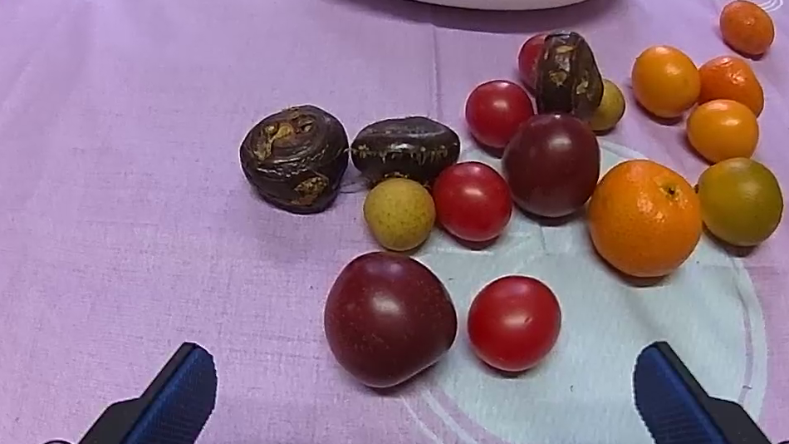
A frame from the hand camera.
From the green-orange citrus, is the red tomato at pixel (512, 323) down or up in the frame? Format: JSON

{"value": "down"}

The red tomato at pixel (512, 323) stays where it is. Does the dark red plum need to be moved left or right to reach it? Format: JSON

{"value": "right"}

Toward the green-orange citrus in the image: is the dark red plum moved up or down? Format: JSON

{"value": "up"}

